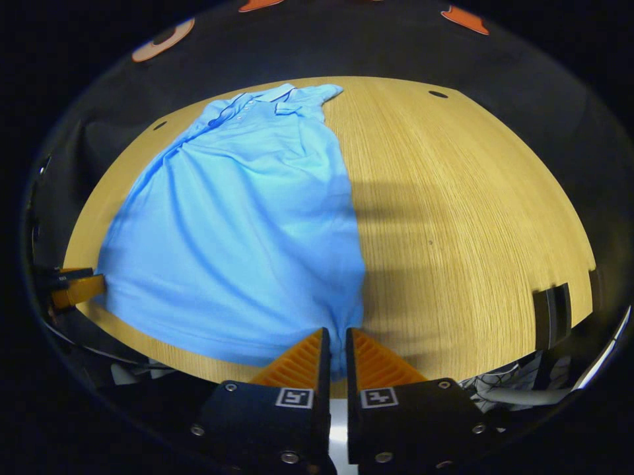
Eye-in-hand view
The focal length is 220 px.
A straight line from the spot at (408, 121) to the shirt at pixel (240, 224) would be 31cm long.
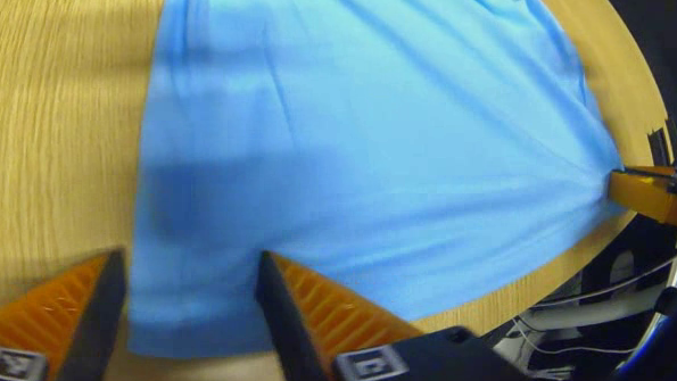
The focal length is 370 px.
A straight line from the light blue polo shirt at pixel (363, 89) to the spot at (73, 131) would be 16cm long.
